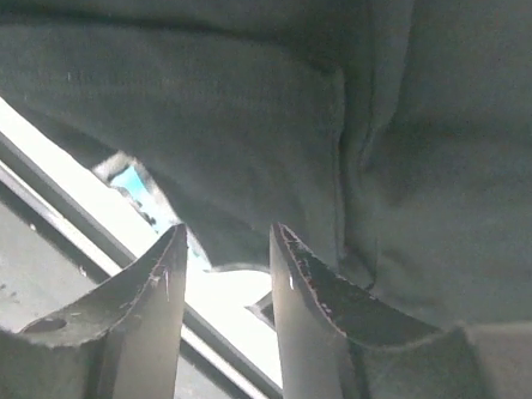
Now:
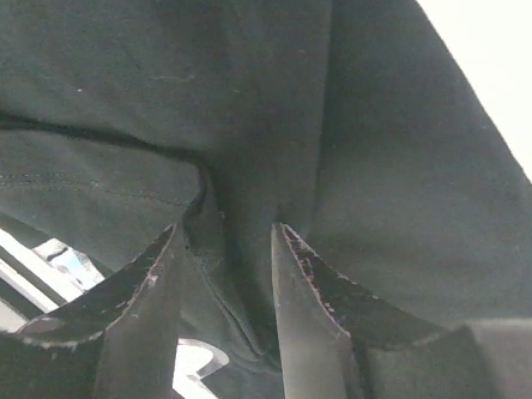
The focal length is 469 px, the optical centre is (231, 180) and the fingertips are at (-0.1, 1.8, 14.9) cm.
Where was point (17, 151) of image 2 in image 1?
[87, 48]
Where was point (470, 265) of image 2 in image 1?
out of view
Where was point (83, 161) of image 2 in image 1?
[155, 56]
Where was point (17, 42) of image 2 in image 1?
out of view
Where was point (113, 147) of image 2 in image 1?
[188, 37]
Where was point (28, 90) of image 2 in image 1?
out of view
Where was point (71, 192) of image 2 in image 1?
[138, 95]
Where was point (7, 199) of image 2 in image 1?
[73, 105]
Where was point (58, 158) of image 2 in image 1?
[128, 55]
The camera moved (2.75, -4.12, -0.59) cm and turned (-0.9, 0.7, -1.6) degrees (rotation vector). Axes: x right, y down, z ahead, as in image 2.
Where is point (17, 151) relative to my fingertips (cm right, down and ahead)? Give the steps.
In image 1: (87, 48)
Lens distortion: small
With the camera's turn undone = (87, 48) rotated by (0.9, -0.7, 1.6) degrees = (84, 35)
Disparity in y = 35 - 151 = -116 px
Pixels from centre = 35 - 180 = -145 px
Depth = (focal length * move down - pixels from centre * move ahead) / disparity = (469 * (-4.12) - (-145) * (-0.59)) / (-116) = (-1932.28 - 85.55) / (-116) = -2017.83 / (-116) = 17.4 cm
Right of the camera = (x - centre x) * depth / focal length = (17 - 231) * 17.4 / 469 = -7.9 cm
Down from the camera = (y - centre y) * depth / focal length = (151 - 180) * 17.4 / 469 = -1.1 cm
From the fingertips = (right, down, depth) - fingertips = (-7.9, -1.1, 17.4) - (-0.1, 1.8, 14.9) = (-7.8, -2.9, 2.5) cm
Is that point where the fingertips would close? no
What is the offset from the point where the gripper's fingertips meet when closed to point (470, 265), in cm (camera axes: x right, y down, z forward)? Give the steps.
In image 1: out of view, so can't triangulate
Depth: about 15.9 cm
Right of the camera = (x - centre x) * depth / focal length = (470 - 231) * 15.9 / 469 = 8.1 cm
Down from the camera = (y - centre y) * depth / focal length = (265 - 180) * 15.9 / 469 = 2.9 cm
From the fingertips = (right, down, depth) - fingertips = (8.1, 2.9, 15.9) - (-0.1, 1.8, 14.9) = (8.2, 1.1, 1.0) cm
Is that point where the fingertips would close? no
